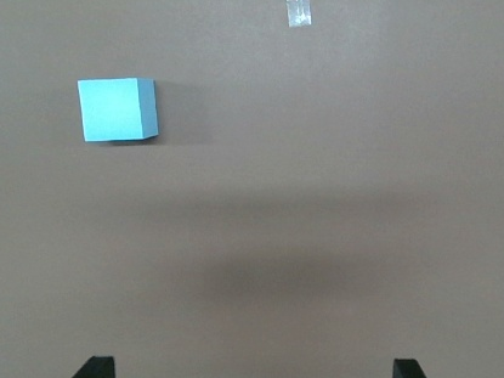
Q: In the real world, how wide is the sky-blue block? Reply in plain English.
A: From the image, the width of the sky-blue block is estimated at 74 mm.
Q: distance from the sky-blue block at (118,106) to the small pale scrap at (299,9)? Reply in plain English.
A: Going straight from the sky-blue block at (118,106) to the small pale scrap at (299,9) covers 213 mm.
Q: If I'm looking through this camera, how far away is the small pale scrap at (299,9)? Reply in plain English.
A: The z-distance from the camera to the small pale scrap at (299,9) is 497 mm.
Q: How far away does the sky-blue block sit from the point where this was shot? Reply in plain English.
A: By my estimate, the sky-blue block is 473 mm from the camera.
